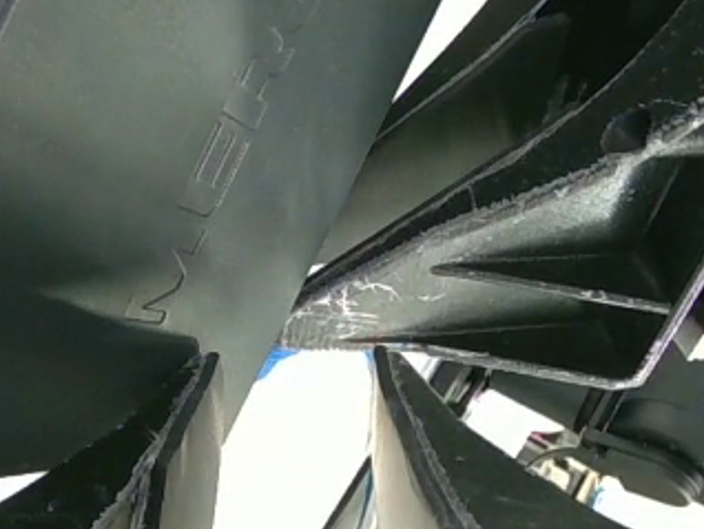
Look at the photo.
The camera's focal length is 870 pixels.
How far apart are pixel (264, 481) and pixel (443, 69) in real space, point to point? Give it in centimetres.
15.9 cm
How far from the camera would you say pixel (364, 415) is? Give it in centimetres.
36.5 cm
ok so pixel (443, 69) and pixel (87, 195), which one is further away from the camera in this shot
pixel (443, 69)
